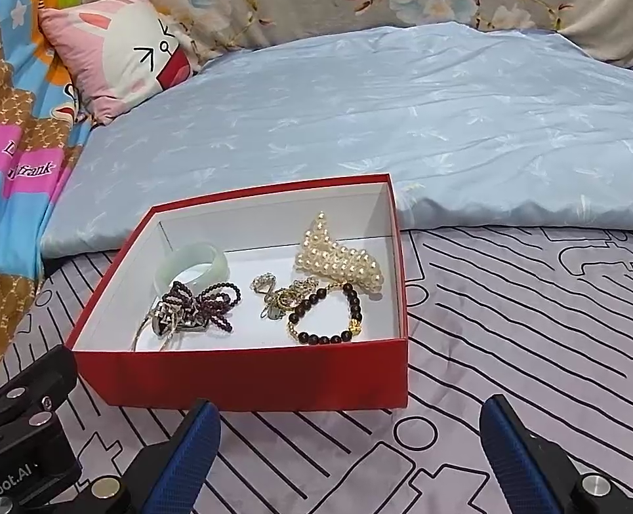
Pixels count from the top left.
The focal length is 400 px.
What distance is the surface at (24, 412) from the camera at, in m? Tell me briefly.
Roughly 0.08 meters.
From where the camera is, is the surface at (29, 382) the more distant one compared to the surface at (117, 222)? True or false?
false
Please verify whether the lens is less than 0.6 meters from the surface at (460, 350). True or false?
true
